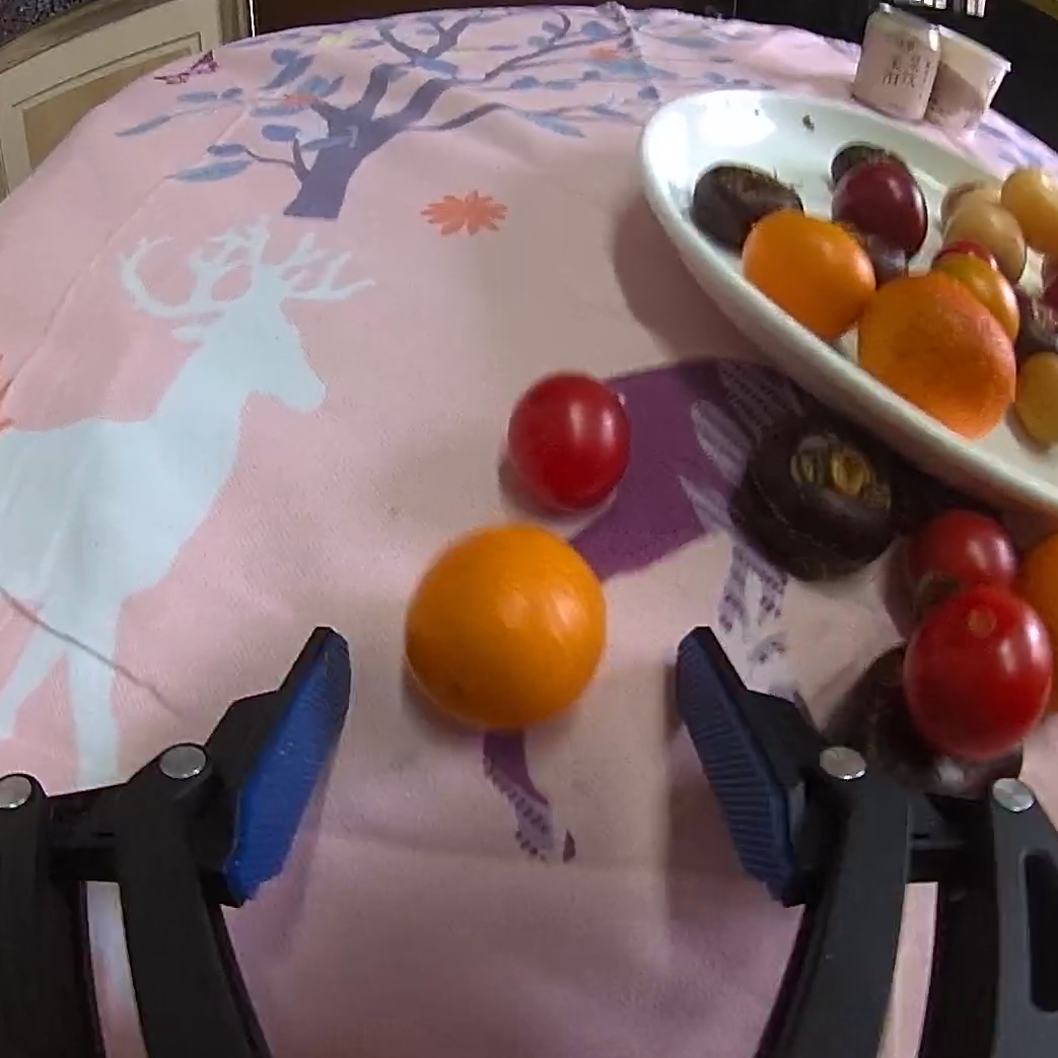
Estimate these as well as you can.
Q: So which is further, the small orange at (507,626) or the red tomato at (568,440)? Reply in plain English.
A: Of the pair the small orange at (507,626) and the red tomato at (568,440), the one farther out is the red tomato.
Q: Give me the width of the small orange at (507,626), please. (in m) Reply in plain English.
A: To grasp the small orange at (507,626), the gripper must open about 0.035 m.
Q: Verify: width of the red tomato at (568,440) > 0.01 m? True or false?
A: True
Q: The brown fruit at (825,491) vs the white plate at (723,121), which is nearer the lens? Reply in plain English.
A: Looking at the brown fruit at (825,491) and the white plate at (723,121), what sits nearer the lens is the brown fruit.
